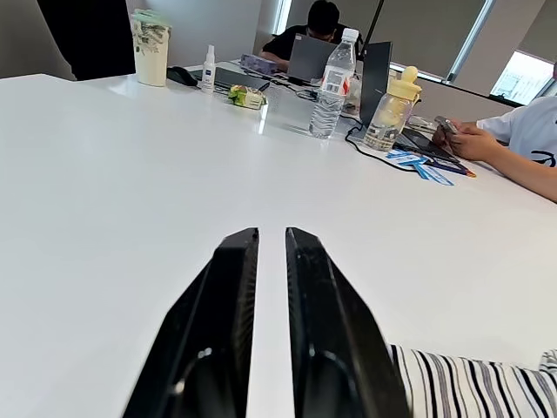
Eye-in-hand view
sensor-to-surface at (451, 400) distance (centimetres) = 17.3
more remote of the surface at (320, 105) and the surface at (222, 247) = surface at (320, 105)
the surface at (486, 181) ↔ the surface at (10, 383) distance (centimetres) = 82.4
